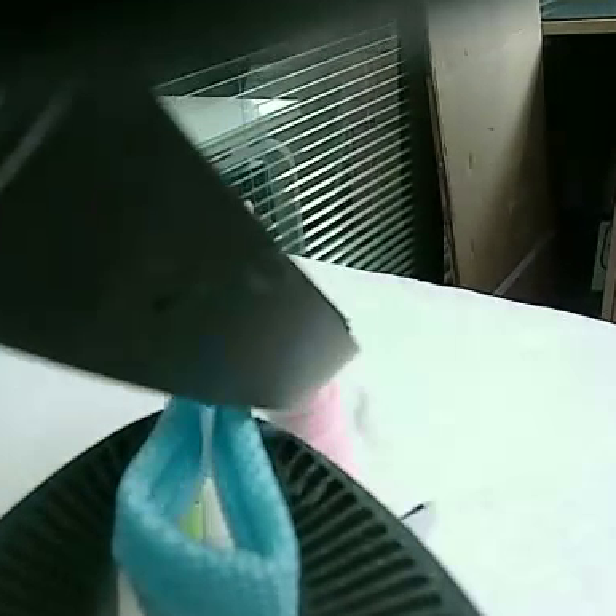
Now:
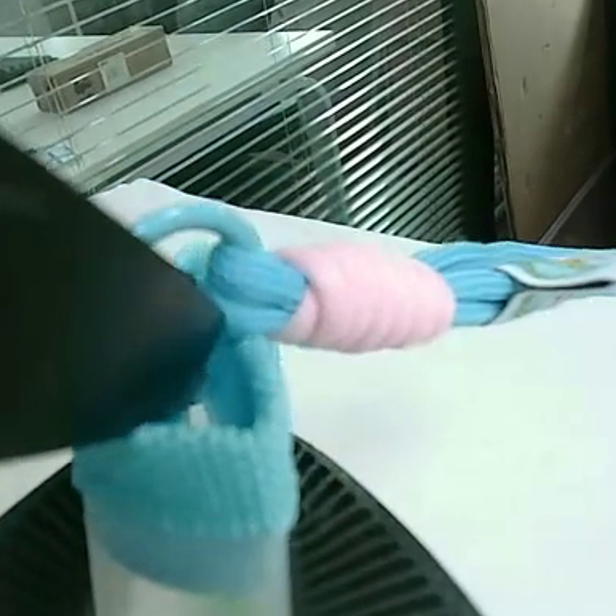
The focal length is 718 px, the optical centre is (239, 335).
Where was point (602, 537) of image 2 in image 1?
[507, 476]
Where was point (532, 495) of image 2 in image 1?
[455, 444]
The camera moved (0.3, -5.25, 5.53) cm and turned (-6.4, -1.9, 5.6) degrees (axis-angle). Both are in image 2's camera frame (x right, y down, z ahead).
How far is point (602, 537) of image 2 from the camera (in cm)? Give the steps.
Match in image 1: (507, 476)
Lens distortion: small
With the camera's turn undone = (507, 476) rotated by (6.4, 1.9, -5.6) degrees = (539, 368)
Disparity in y = 368 − 537 = -169 px
Pixels from centre = 368 − 335 = 33 px
Depth = (focal length × move down − pixels from centre × move ahead) / disparity = (718 × (-5.25) − 33 × 5.53) / (-169) = (-3769.5 − 182.49) / (-169) = -3951.99 / (-169) = 23.4 cm
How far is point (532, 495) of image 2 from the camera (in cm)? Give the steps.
Match in image 1: (455, 444)
Lens distortion: small
With the camera's turn undone = (455, 444) rotated by (6.4, 1.9, -5.6) degrees = (485, 341)
Disparity in y = 341 − 495 = -154 px
Pixels from centre = 341 − 335 = 6 px
Depth = (focal length × move down − pixels from centre × move ahead) / disparity = (718 × (-5.25) − 6 × 5.53) / (-154) = (-3769.5 − 33.18) / (-154) = -3802.68 / (-154) = 24.7 cm
